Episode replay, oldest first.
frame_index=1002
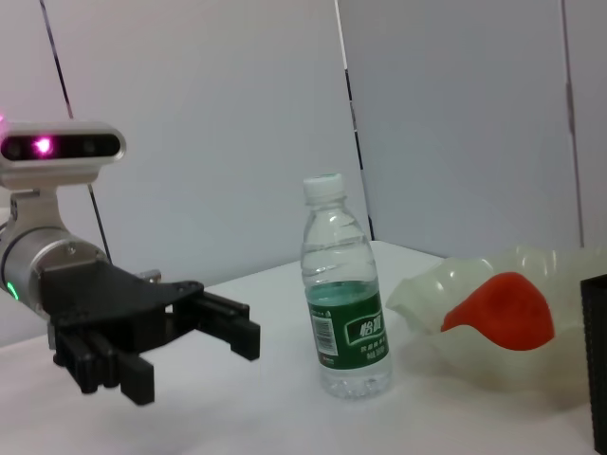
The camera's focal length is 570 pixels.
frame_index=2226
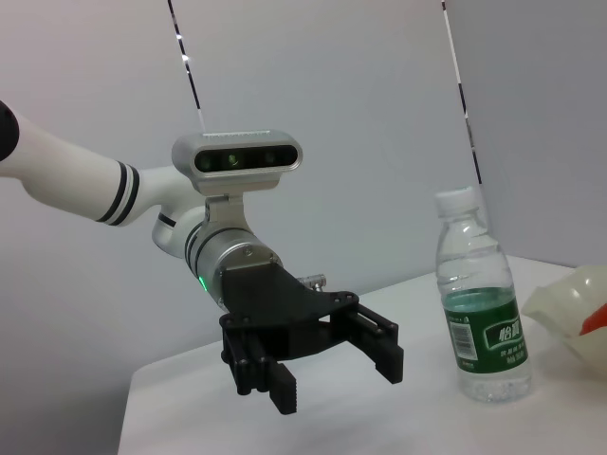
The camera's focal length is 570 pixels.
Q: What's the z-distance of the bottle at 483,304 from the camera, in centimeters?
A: 46.5 cm
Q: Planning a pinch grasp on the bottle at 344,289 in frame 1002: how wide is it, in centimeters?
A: 5.8 cm
